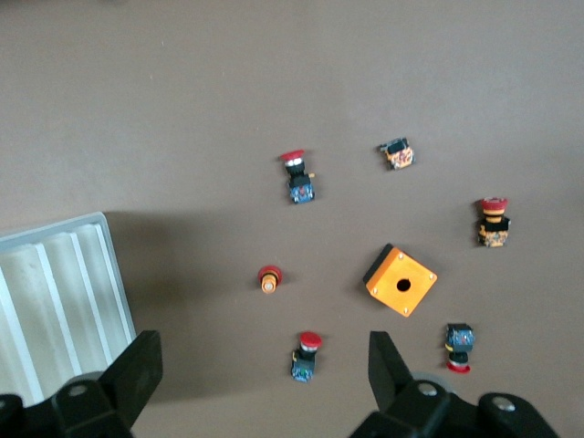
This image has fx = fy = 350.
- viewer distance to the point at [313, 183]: 55.8 centimeters
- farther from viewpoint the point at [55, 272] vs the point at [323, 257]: the point at [323, 257]
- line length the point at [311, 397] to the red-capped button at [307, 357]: 9.3 centimeters
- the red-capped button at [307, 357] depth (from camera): 59.3 centimeters
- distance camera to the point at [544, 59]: 52.8 centimeters
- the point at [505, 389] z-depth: 63.0 centimeters
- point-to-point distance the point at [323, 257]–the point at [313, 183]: 12.2 centimeters
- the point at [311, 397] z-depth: 62.8 centimeters
